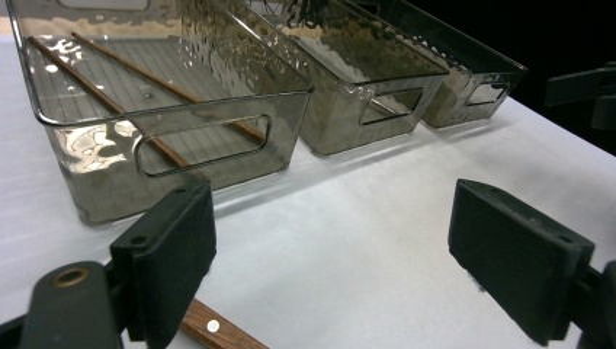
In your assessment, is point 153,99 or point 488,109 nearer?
point 153,99

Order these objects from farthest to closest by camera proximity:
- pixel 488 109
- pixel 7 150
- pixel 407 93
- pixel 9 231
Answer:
pixel 488 109
pixel 407 93
pixel 7 150
pixel 9 231

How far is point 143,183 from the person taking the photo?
0.602 feet

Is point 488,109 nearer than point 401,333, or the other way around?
point 401,333

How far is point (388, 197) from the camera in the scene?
0.902 ft

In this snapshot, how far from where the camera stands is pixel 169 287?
0.07 meters

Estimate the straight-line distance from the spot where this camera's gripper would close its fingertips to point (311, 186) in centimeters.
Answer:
14.7

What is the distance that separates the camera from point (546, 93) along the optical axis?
0.29 metres

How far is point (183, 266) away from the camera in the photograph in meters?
0.07

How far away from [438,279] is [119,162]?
0.22 metres

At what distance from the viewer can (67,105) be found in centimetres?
25.4

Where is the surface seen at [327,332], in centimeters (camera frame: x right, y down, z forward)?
(1.1, 8.8, 17.6)

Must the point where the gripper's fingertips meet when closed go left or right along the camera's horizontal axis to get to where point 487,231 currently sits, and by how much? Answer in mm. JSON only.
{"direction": "right", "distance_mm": 36}

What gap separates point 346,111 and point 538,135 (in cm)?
36.8

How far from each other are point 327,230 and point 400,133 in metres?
0.17

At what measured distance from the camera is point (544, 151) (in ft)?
1.40

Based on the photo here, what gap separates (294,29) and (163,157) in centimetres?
34.0

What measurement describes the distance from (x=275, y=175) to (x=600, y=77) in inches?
11.55

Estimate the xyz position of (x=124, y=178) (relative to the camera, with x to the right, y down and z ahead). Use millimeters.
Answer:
(-101, 2, 173)

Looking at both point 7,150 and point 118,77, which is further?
point 118,77

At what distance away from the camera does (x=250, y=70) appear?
27.7 centimetres

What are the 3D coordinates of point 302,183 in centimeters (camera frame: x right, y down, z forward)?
(-0.4, 0.8, 26.0)

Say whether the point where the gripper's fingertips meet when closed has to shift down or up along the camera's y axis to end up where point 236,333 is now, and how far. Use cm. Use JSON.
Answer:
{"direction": "down", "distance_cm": 7.1}

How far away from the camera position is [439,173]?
12.70 inches

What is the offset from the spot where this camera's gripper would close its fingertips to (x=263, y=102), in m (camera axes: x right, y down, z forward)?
(-0.037, -0.052, 0.083)

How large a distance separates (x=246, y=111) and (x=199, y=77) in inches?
6.80

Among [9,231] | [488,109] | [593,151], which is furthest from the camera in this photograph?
[593,151]
